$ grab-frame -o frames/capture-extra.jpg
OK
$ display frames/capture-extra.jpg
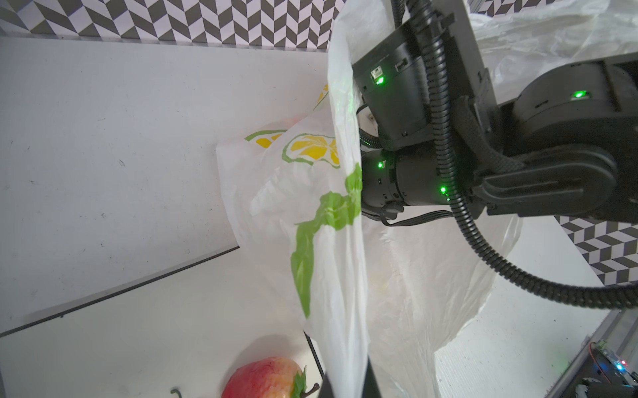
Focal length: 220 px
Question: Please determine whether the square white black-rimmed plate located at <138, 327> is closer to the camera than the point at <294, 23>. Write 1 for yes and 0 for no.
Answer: 1

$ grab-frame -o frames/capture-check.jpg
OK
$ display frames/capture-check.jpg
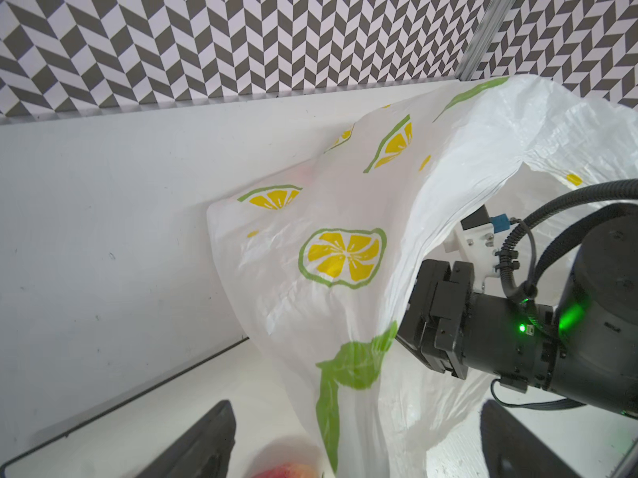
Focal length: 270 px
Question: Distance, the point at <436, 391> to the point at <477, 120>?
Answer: 27.7 cm

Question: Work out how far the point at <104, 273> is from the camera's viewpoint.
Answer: 32.1 cm

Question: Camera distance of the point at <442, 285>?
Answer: 19.3 cm

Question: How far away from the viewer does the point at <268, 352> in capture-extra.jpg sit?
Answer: 23.9 cm

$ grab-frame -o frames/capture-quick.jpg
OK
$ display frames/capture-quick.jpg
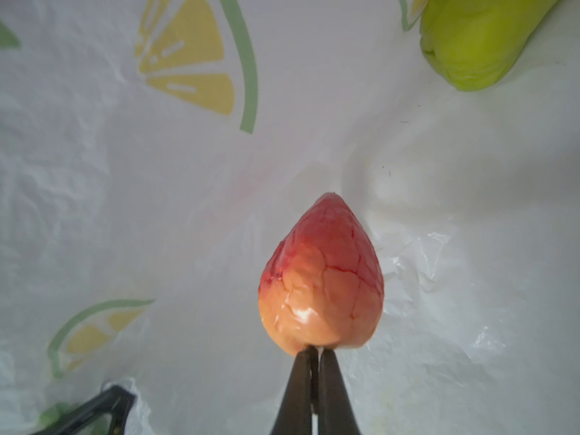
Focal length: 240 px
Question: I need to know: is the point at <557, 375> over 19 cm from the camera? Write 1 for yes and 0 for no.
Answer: 0

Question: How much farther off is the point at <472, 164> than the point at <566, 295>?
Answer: 3.4 cm

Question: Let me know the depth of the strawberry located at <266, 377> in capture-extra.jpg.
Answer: 18.9 cm

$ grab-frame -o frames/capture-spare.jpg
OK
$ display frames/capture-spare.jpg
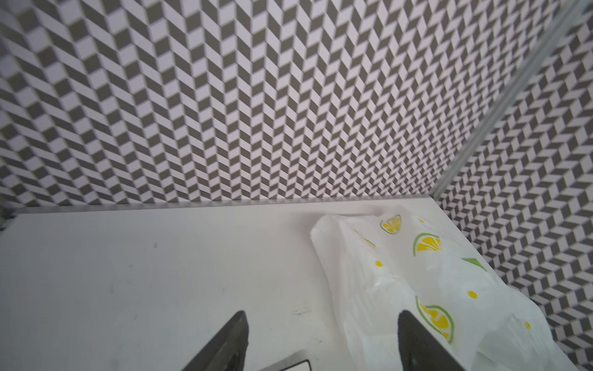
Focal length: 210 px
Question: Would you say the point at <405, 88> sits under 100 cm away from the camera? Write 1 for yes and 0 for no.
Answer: 1

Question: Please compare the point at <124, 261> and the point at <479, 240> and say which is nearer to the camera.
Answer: the point at <124, 261>

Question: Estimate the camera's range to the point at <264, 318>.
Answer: 38.2 cm

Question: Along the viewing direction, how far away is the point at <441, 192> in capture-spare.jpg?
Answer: 81.4 cm

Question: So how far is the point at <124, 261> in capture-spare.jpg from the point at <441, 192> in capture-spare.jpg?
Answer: 95.8 cm

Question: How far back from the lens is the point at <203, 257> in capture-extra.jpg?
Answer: 25.8 cm

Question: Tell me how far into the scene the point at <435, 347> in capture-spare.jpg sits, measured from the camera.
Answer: 7.0 cm

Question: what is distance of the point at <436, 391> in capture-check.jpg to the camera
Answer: 29.6 cm

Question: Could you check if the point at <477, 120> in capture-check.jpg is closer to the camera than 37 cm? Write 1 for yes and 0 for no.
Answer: 1

